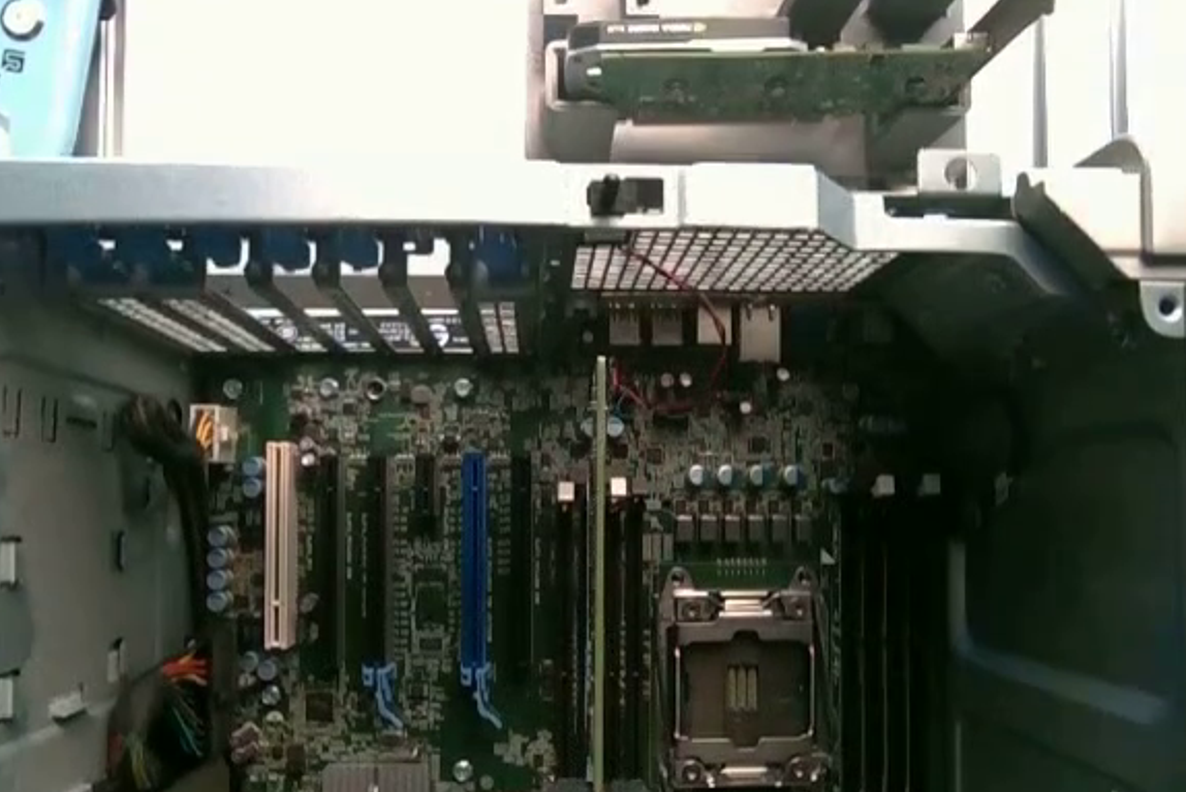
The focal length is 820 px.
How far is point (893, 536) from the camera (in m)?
0.357
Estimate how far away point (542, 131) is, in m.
0.367
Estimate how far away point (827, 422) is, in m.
0.360
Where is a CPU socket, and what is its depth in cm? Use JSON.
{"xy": [746, 689], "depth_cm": 35.3}
